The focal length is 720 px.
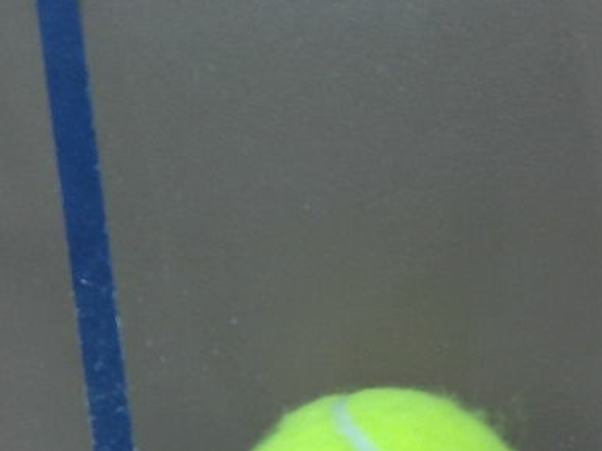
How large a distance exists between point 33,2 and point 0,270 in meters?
0.064

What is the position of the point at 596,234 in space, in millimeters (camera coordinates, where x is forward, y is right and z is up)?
(165, 67, -2)

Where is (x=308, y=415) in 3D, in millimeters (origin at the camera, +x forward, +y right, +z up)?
(151, 1, -39)

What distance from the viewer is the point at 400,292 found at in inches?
6.65

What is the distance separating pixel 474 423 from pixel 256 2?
0.102m

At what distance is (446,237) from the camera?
16.6 centimetres

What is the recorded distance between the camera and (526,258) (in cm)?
16.6

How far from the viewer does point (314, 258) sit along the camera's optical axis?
0.554 ft

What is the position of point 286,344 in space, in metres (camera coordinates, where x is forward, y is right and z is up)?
(0.172, -0.003, -0.028)

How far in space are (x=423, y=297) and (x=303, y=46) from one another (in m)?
0.064

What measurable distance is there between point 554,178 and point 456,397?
0.182 feet

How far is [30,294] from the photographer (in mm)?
175

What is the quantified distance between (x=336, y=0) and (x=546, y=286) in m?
0.081

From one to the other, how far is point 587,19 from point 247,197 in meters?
0.086

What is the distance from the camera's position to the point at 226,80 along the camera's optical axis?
0.164 meters

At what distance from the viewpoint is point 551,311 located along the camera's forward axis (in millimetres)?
168

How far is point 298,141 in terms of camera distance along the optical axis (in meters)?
0.165

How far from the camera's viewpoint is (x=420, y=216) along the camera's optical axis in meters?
0.166
